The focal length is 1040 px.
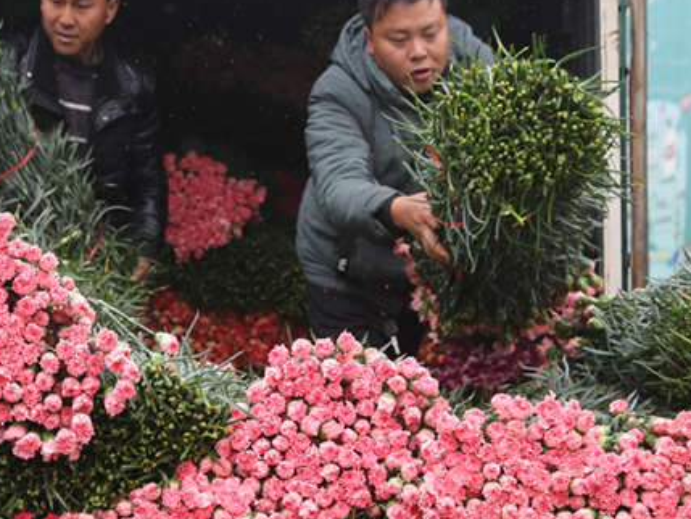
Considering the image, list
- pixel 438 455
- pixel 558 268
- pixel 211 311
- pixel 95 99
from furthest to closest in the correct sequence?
pixel 211 311
pixel 95 99
pixel 558 268
pixel 438 455

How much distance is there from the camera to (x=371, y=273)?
3084 mm

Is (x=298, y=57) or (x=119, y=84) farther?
(x=298, y=57)

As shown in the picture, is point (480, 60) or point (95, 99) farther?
point (95, 99)

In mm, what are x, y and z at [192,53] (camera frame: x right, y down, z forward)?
(-759, -1007, 5273)

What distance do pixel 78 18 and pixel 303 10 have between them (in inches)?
68.4

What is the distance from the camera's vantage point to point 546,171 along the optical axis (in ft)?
7.19

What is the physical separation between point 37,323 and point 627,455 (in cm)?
122

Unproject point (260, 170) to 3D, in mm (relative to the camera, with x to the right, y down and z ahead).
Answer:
(-439, -452, 5420)

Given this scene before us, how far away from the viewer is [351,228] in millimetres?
2719

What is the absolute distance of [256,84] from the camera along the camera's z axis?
5.35m

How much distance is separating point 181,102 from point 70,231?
2.32m

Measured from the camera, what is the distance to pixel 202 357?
241cm

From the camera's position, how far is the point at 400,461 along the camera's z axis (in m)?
2.11

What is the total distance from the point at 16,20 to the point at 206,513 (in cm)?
358

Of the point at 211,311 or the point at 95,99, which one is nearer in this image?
the point at 95,99

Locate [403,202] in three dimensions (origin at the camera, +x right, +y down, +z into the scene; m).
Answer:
(0.14, -0.13, 2.49)

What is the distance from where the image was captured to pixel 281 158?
549 centimetres

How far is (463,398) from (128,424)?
3.11 feet

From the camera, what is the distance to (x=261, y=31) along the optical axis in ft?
17.4

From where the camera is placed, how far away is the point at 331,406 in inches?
84.9

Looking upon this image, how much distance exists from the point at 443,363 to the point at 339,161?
2.04 ft

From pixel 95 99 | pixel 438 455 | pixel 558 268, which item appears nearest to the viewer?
pixel 438 455
